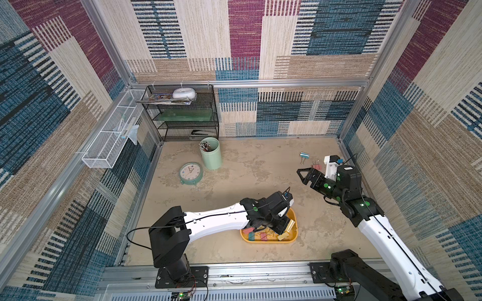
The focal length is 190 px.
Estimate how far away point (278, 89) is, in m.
1.012
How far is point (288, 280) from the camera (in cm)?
74.2
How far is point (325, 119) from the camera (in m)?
1.179
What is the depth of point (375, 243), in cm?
48.6
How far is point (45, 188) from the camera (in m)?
0.545
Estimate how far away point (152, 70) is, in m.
0.910
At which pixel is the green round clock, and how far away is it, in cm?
(190, 173), 103.0 cm
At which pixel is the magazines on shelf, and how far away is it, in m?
(154, 98), 0.927 m
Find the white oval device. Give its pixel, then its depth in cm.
(182, 93), 90.5 cm
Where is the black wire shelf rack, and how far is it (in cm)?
(179, 113), 100.2 cm
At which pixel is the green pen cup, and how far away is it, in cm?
(209, 147), 96.8 cm
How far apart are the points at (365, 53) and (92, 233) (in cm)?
136.8
